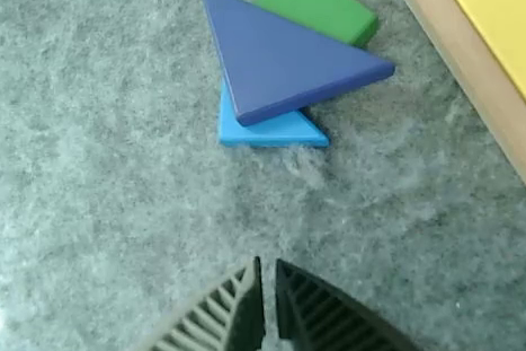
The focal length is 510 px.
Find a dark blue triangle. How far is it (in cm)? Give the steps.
Position in the image: (287, 64)
Edge pixels: (258, 122), (299, 25)
Apparent span = sqrt((299 - 258)**2 + (122 - 25)**2) = 105 px
Physical span ~ 2.9 cm
Distance = focal length * physical span / apparent span = 510 * 2.9 / 105 = 14.1 cm
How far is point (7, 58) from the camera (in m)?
0.185
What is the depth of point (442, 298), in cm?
14.2
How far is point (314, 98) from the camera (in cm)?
14.3
